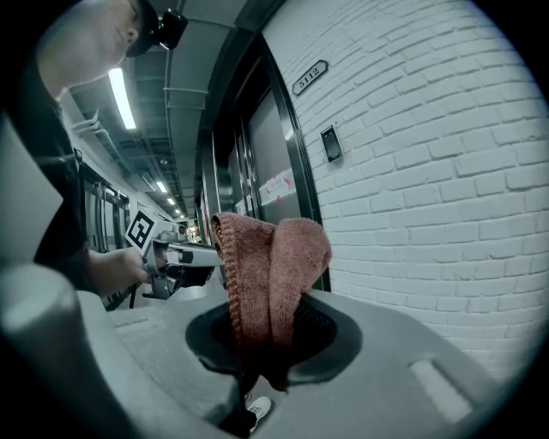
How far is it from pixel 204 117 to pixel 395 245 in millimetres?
3251

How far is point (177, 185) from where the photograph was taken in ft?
13.59

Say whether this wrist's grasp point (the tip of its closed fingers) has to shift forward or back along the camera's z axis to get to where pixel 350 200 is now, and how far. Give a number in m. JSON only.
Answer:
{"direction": "forward", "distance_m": 0.381}

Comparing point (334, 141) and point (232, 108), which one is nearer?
point (334, 141)

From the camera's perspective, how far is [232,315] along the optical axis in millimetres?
61

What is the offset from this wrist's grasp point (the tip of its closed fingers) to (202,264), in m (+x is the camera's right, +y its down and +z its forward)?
(-0.111, 0.020, 0.080)

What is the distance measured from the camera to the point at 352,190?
476 mm

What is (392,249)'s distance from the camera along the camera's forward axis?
36.9 cm

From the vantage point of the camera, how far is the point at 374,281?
1.397ft

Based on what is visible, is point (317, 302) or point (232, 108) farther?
point (232, 108)

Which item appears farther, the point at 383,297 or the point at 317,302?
the point at 383,297

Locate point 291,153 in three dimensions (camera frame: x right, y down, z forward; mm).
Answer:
(87, -363, 665)

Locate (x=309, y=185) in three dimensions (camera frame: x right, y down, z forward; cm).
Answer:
(16.7, -16.6, 61.9)

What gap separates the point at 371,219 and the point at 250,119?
178.3 cm

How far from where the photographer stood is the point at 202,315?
0.05m

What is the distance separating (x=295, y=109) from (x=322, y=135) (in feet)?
0.99

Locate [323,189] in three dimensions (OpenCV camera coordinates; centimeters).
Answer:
(23.0, -13.9, 58.7)

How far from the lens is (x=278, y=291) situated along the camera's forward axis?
2.72 inches

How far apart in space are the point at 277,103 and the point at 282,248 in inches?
38.32

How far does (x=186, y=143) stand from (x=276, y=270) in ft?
11.17

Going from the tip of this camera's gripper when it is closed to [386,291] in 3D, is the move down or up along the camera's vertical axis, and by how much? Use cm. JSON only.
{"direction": "down", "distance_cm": 23.7}

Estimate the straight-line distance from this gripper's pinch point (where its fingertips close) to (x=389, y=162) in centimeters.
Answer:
52.6

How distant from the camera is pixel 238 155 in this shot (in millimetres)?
1619

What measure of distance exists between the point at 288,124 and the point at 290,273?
31.69 inches

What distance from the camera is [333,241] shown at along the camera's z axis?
580 millimetres

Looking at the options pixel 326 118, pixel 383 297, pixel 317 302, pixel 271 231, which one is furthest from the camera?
pixel 326 118

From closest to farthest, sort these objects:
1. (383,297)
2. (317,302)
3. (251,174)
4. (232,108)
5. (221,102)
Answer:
(317,302) < (383,297) < (251,174) < (232,108) < (221,102)
